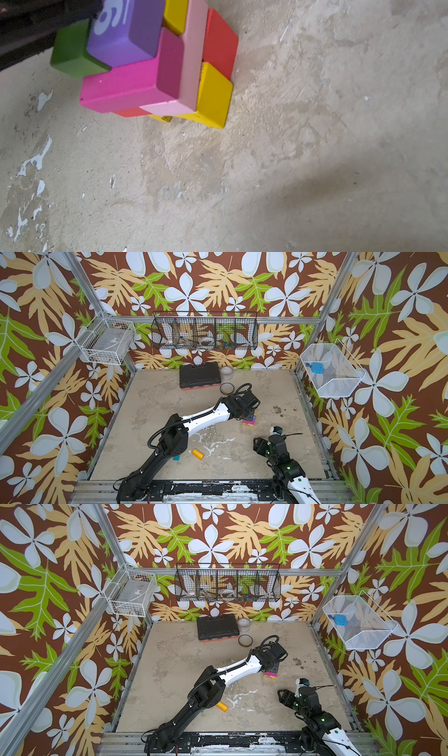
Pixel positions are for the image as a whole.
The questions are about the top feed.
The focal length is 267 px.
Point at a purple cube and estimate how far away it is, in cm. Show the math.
Pixel: (132, 26)
Edge pixels: (99, 16), (161, 27)
Size in the image = √((161 − 99)² + (27 − 16)²) = 63 px
Physical size ≈ 2.8 cm
Distance from the camera = focal length × physical size / size in the image = 267 × 2.8 / 63 = 11.9 cm
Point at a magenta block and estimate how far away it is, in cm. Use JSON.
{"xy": [132, 84], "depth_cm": 12.5}
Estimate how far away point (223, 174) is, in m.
0.164
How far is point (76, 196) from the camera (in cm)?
23.3
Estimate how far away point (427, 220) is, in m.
0.111
